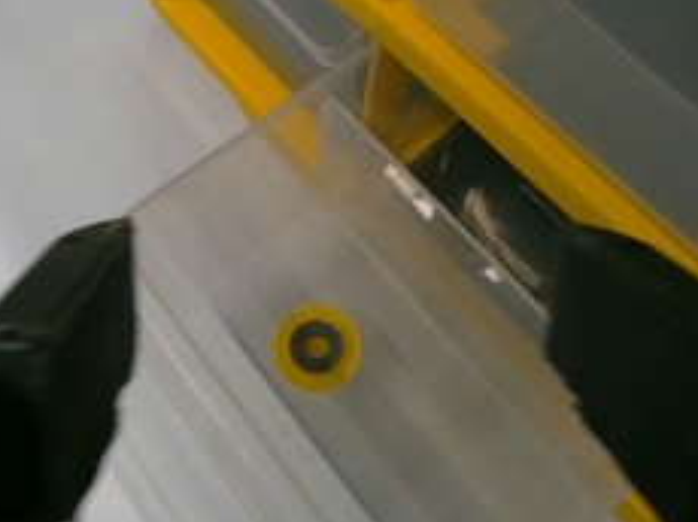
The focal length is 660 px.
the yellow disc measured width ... 29 mm
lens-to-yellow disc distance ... 230 mm
